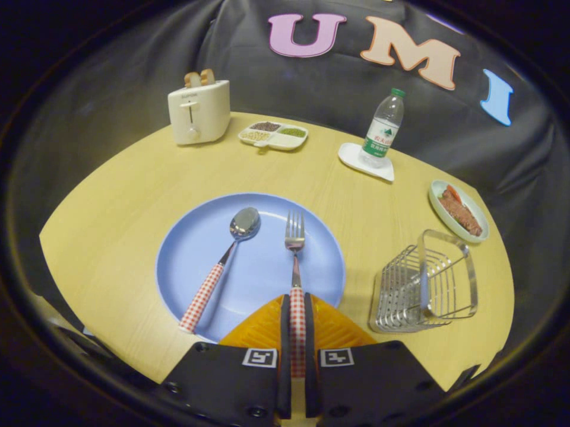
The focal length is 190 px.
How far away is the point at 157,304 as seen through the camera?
0.175 metres

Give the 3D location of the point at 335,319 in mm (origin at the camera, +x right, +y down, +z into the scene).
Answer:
(29, 74, 99)

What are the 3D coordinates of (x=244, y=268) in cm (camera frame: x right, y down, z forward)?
(-4.9, 7.4, 22.0)

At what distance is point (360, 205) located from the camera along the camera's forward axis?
318 millimetres

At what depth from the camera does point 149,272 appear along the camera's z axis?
20.3 centimetres

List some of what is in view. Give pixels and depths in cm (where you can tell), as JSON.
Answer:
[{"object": "wire holder", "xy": [424, 285]}, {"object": "blue plate", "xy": [261, 266], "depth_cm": 22.4}, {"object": "fork", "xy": [294, 249]}, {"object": "spoon", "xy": [221, 266], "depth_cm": 20.1}, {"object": "round wooden table", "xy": [112, 196]}]

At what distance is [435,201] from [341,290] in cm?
31.6

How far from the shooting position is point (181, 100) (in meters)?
0.306

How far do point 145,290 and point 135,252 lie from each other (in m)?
0.073

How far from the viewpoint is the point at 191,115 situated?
344 mm

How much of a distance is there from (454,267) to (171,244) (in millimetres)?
446

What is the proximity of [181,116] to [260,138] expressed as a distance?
0.205m

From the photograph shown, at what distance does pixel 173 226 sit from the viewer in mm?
219

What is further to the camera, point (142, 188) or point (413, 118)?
point (413, 118)

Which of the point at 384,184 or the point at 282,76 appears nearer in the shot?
the point at 384,184

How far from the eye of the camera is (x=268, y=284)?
0.685ft

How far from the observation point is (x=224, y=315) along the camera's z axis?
0.174m

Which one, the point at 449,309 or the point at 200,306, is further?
the point at 449,309
